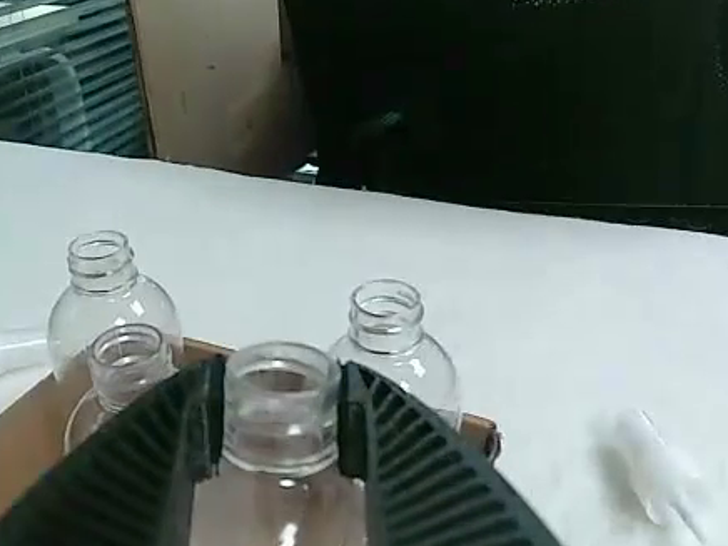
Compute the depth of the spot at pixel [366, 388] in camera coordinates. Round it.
Roughly 0.13 m from the viewpoint.
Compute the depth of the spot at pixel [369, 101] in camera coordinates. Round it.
Roughly 0.64 m from the viewpoint.
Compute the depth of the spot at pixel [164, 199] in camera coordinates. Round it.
Roughly 0.46 m from the viewpoint.
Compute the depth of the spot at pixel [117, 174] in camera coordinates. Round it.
Roughly 0.49 m from the viewpoint.
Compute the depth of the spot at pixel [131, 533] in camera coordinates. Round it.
Roughly 0.09 m from the viewpoint.
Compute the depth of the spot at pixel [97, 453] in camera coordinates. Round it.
Roughly 0.10 m from the viewpoint.
